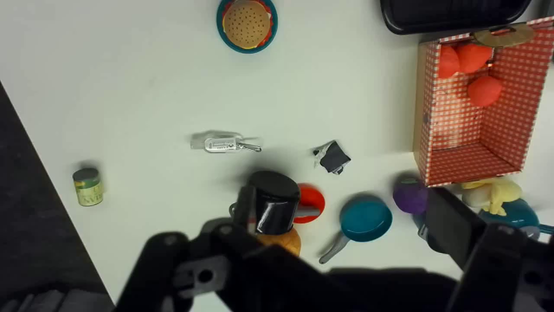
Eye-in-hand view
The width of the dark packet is 57 mm.
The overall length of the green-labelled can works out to 78 mm.
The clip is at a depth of 630 mm.
